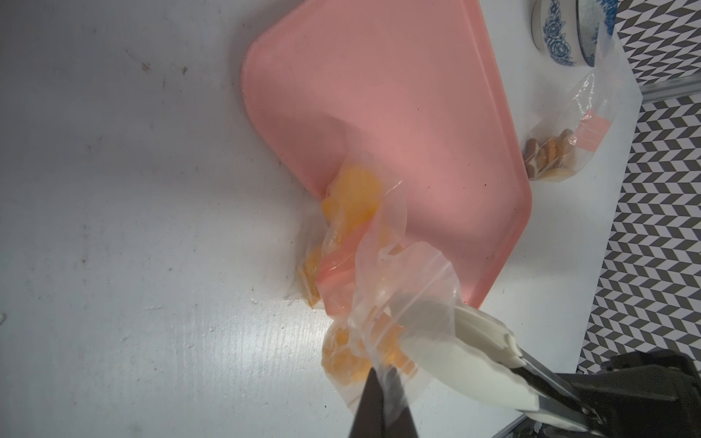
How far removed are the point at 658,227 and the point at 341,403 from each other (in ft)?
2.795

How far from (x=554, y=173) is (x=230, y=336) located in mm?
401

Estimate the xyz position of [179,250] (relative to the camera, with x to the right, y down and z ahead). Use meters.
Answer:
(-0.107, 0.011, 0.139)

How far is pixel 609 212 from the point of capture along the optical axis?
0.605 m

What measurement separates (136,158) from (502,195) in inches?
13.57

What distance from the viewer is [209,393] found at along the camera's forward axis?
0.524 ft

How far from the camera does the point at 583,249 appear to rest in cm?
53.2

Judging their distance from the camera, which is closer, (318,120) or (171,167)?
(171,167)

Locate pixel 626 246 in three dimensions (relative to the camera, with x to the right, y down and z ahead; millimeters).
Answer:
(678, 35, 642)

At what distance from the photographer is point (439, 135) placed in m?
0.235

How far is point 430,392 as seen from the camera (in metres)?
0.302

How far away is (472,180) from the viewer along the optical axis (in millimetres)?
274

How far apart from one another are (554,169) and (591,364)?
25.30 inches

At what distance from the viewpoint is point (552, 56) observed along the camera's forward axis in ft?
0.961

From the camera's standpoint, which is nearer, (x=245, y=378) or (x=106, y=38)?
(x=106, y=38)

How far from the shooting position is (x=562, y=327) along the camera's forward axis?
52.5 cm

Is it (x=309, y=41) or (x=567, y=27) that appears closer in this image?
(x=309, y=41)

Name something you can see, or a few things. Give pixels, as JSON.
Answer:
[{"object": "bag", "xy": [398, 272]}]
